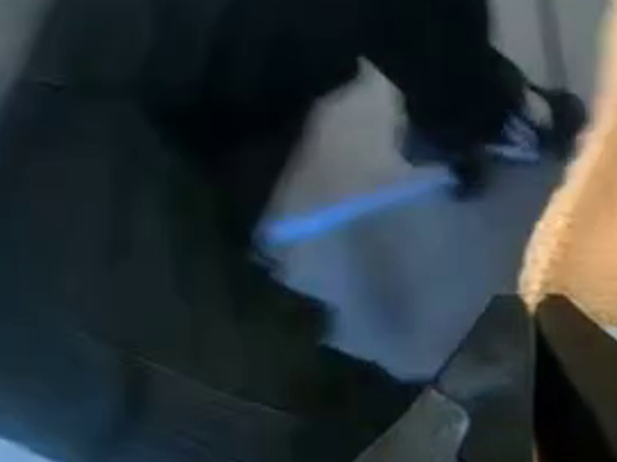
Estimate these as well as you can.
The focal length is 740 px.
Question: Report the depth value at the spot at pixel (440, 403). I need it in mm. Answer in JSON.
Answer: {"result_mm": 70}

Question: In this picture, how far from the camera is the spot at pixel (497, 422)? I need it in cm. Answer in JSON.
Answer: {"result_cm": 6.5}

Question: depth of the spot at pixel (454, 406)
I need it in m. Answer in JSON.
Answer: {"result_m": 0.069}

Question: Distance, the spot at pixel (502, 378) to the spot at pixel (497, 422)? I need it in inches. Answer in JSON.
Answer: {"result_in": 0.4}

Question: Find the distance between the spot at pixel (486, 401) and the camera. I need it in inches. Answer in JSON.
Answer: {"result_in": 2.7}

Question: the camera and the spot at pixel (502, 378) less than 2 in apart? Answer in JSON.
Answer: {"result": false}

